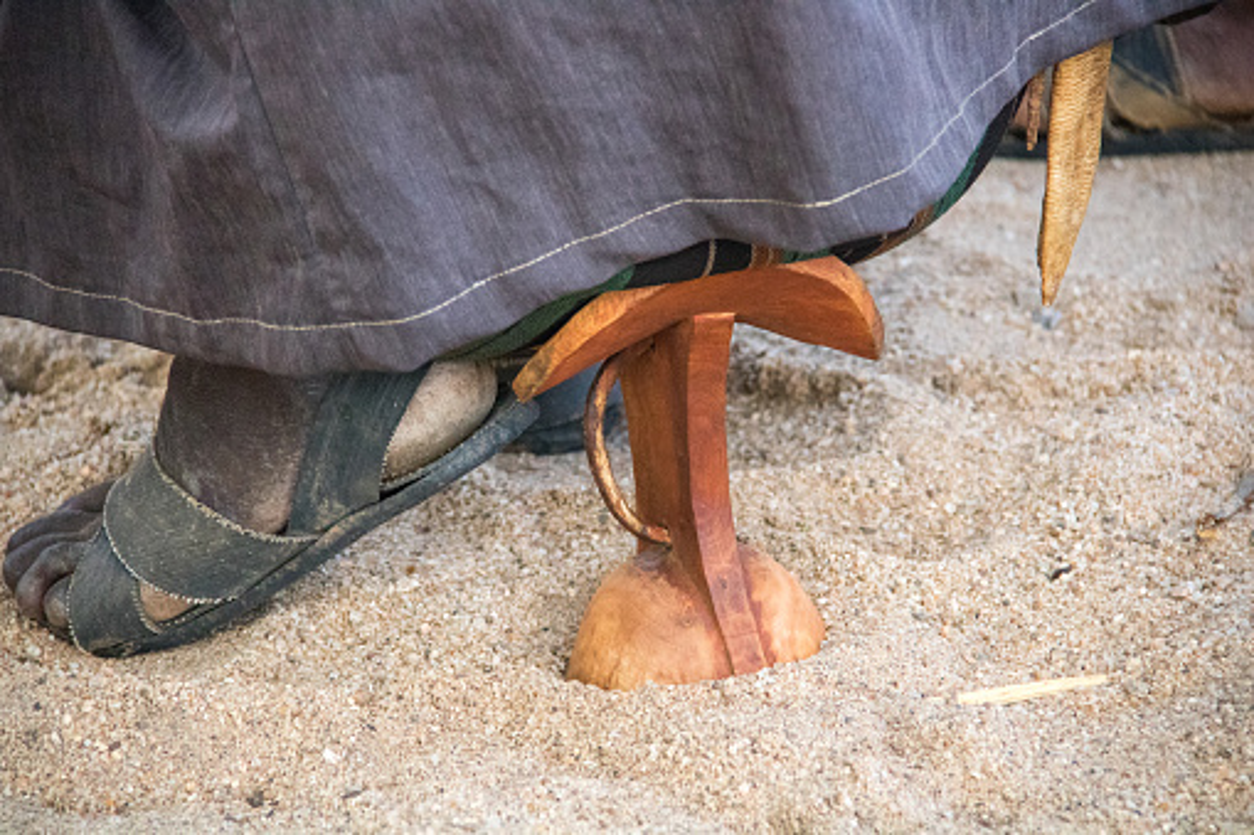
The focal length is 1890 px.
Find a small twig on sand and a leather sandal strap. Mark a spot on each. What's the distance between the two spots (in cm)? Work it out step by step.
Small twig on sand: at (1031, 690), depth ≈ 87.1 cm
Leather sandal strap: at (183, 533), depth ≈ 90.0 cm
Gap across the image ≈ 40.4 cm
Depth gap = 90.0 - 87.1 = 2.9 cm
Total distance = √(gap across the image² + depth gap²) = √(40.4² + 2.9²) = 40.5 cm
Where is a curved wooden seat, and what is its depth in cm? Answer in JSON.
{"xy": [688, 471], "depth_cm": 87.0}
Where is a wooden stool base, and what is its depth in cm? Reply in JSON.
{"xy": [686, 621], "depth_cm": 87.5}
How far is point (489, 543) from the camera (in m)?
1.025
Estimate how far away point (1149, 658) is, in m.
0.886
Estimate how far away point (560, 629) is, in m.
0.945
